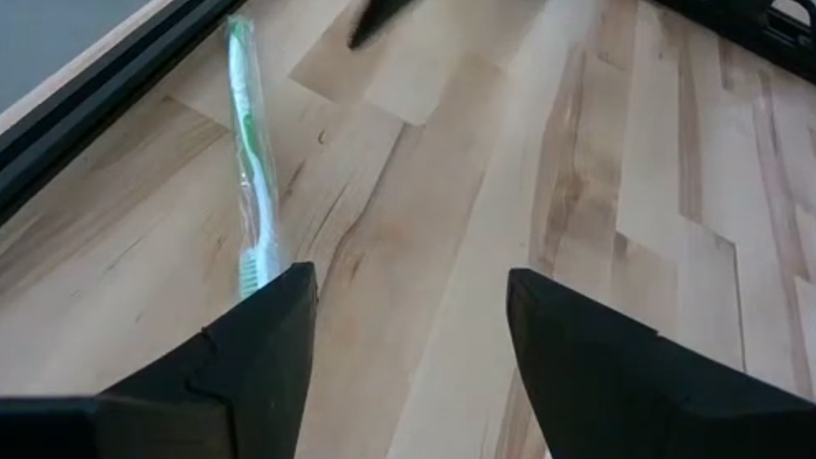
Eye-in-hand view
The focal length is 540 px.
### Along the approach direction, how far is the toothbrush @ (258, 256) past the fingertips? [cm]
11.5 cm.

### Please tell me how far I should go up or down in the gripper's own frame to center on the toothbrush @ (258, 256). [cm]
5.0 cm down.

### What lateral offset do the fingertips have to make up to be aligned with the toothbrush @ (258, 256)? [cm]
5.7 cm to the left.

